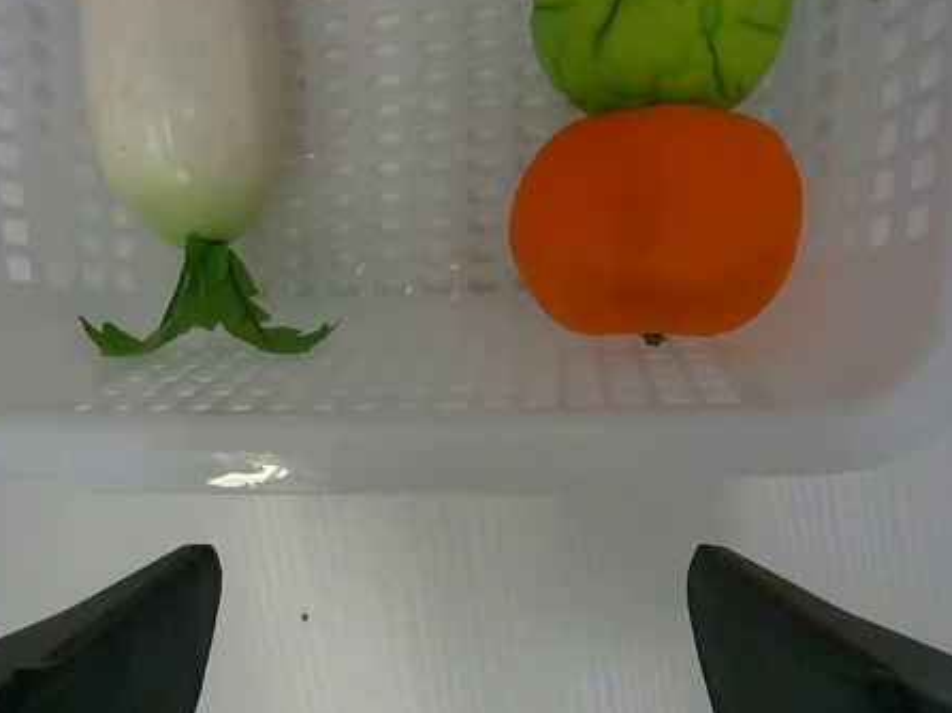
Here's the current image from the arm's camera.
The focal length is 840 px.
<question>Is it the radish or the wrinkled green vegetable at column 643, row 22 that's closer to the gripper fingers?</question>
<answer>the wrinkled green vegetable</answer>
